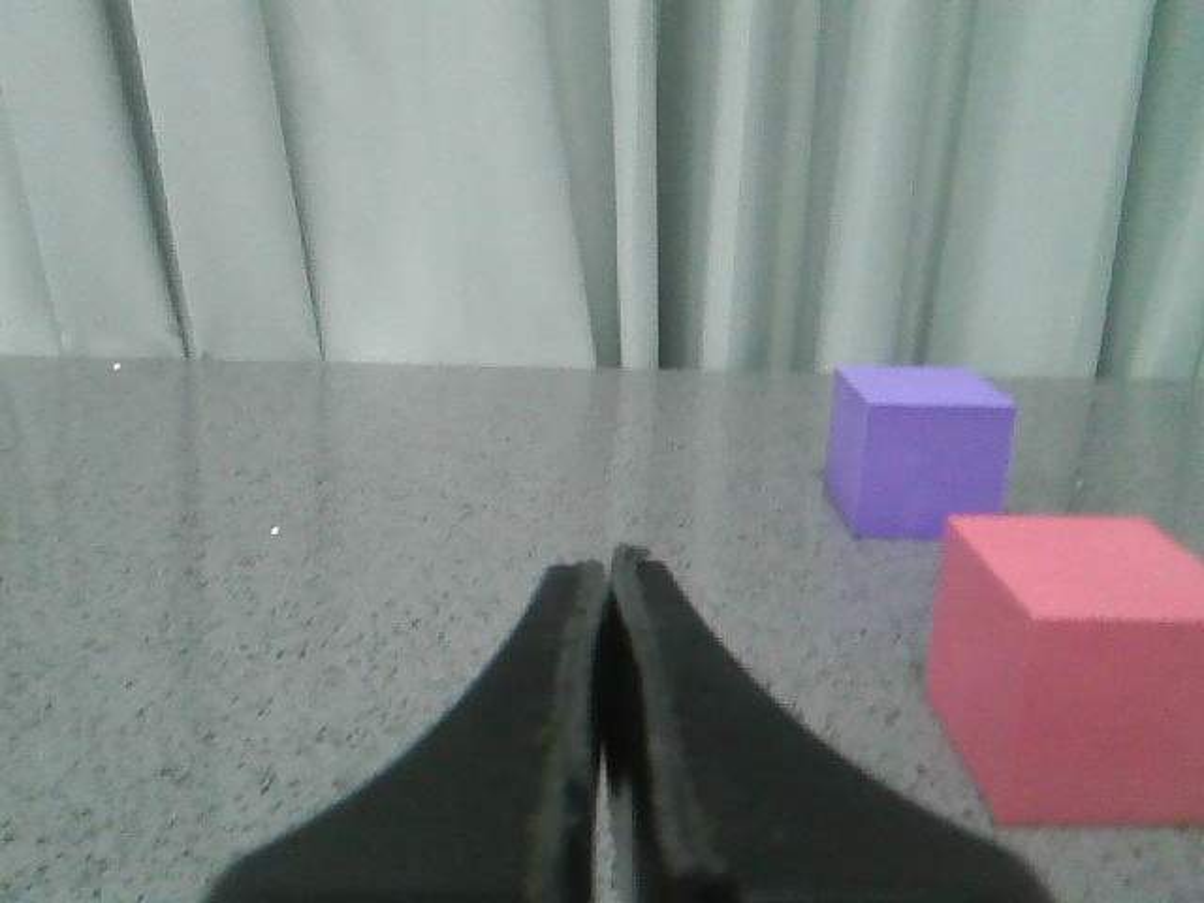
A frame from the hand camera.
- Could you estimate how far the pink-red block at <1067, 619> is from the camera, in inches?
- 8.9 inches
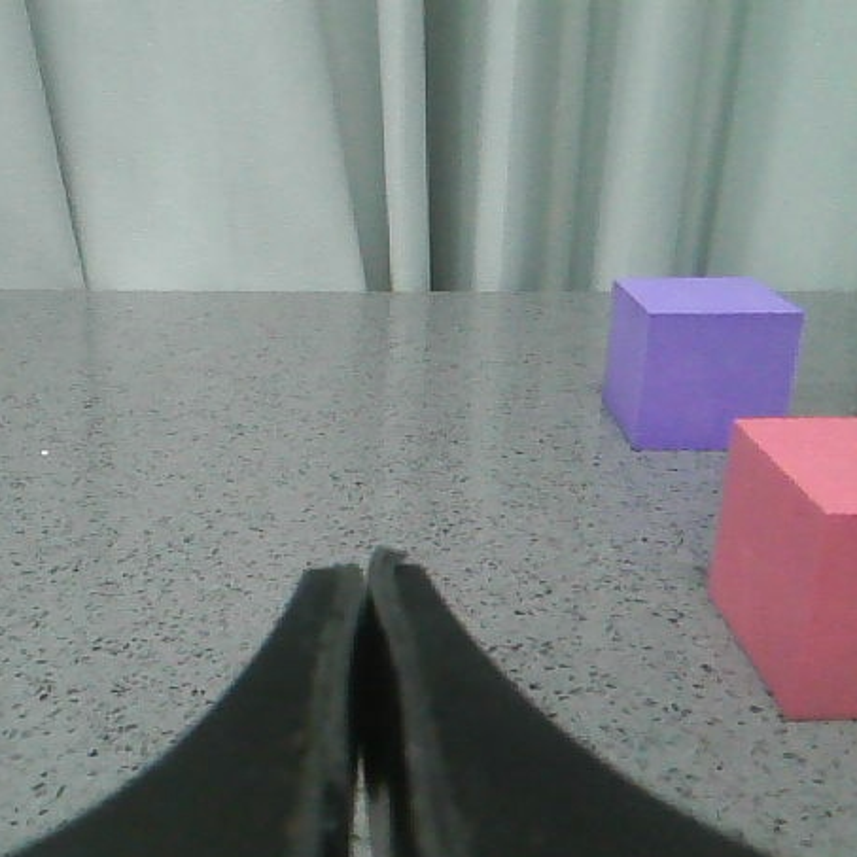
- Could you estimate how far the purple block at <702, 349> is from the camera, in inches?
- 14.8 inches
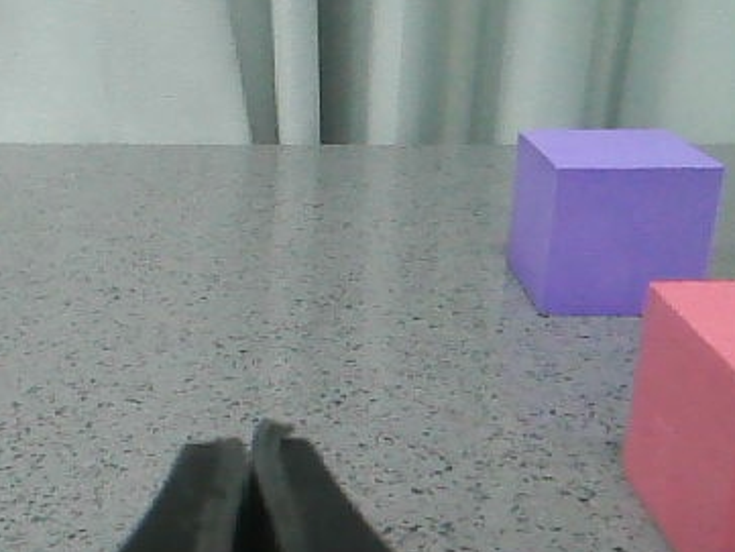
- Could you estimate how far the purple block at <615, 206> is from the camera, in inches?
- 14.7 inches
